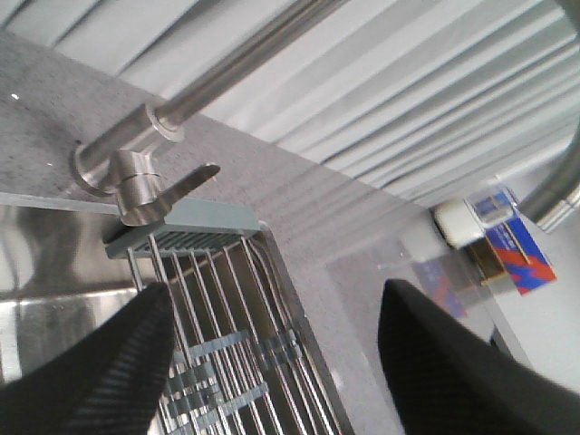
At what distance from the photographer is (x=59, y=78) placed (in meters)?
0.428

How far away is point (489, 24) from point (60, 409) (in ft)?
2.571

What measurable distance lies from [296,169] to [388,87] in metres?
0.220

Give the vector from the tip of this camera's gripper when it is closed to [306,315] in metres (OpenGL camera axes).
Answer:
(0.036, -0.125, -0.479)

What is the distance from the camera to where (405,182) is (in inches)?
54.90

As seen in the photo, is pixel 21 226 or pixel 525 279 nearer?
pixel 21 226

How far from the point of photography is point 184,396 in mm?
420

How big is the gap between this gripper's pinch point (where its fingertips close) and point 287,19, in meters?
0.249

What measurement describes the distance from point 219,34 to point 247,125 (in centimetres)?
23.6

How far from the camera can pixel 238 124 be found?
70.6 centimetres

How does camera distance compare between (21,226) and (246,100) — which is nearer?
(21,226)

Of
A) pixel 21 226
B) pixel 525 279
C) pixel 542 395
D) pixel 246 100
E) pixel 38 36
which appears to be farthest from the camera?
pixel 525 279

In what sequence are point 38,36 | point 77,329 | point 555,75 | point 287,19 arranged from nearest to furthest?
point 287,19, point 38,36, point 77,329, point 555,75

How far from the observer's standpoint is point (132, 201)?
349 mm

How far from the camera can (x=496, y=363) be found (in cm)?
7.8

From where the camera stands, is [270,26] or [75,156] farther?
[75,156]

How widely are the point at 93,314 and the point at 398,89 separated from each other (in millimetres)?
594

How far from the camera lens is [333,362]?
0.603 meters

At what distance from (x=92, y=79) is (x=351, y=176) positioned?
0.779 meters

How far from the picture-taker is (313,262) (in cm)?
70.4

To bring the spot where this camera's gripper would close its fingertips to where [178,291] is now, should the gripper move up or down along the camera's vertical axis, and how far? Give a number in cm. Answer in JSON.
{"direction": "down", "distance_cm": 7.9}

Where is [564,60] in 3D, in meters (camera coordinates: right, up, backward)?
(0.590, 0.291, -0.931)

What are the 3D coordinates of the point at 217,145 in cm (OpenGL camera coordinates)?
(-8.7, 7.7, -63.1)

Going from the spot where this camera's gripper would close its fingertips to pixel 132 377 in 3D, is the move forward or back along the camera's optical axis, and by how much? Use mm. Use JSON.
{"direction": "back", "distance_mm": 34}

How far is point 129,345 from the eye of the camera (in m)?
0.084

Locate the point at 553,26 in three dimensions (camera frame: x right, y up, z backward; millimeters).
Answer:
(471, 299, -772)

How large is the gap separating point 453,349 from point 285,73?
0.576 m
